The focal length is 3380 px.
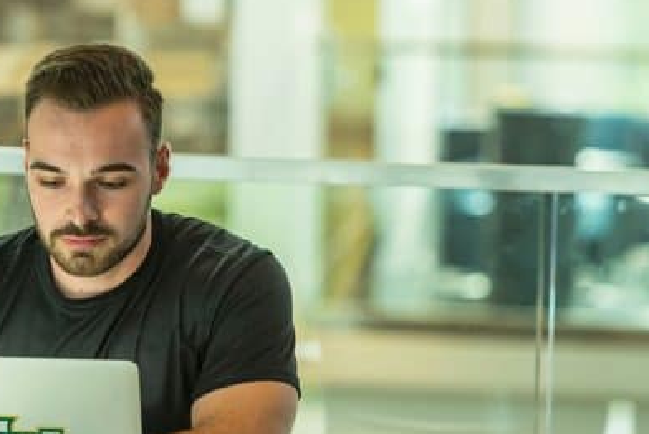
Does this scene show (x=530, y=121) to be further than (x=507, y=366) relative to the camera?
Yes

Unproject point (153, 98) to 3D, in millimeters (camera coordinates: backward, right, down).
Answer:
(-4146, -210, -145)

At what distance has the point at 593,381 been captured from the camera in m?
5.90

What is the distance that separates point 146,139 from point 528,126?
709 cm

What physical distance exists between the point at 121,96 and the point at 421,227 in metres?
4.99

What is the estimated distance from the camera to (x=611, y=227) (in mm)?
6051

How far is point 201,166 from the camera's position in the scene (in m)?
5.53

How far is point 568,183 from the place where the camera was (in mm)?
5315

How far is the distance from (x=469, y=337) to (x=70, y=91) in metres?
3.02

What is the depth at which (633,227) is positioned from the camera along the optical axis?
614 cm

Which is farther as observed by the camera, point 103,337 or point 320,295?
point 320,295

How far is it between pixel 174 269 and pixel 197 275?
0.03 metres

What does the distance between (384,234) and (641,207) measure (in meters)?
3.57

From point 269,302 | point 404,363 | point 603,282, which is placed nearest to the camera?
point 269,302

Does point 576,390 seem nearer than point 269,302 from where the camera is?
No

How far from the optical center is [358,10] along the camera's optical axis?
49.0 feet

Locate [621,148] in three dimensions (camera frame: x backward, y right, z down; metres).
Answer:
(-11.64, 1.02, -0.24)

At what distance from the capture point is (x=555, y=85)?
12.5m

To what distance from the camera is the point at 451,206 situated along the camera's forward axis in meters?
8.34

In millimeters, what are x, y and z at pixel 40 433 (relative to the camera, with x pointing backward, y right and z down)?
(-3363, -283, 216)

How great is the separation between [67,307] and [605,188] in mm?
1455

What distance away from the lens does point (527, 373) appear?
18.2 feet

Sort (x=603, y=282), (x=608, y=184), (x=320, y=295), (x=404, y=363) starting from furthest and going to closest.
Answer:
(x=320, y=295), (x=603, y=282), (x=404, y=363), (x=608, y=184)
